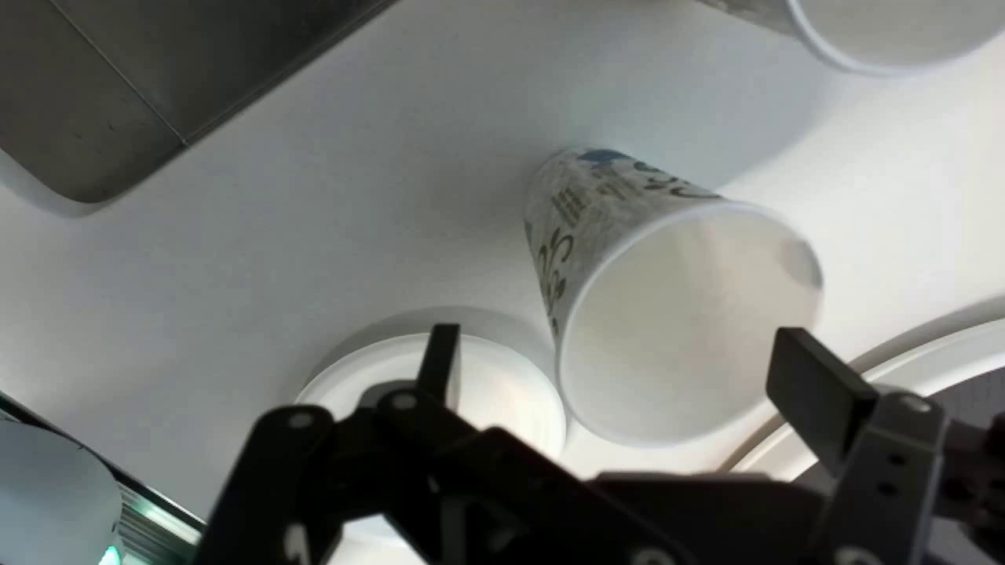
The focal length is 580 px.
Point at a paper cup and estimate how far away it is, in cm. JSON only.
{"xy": [675, 354], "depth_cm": 21.3}
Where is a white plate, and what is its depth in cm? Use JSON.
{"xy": [511, 401], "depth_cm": 32.1}
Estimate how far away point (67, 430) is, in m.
0.28
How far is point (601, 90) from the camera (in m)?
0.25
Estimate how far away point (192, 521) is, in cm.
44.3
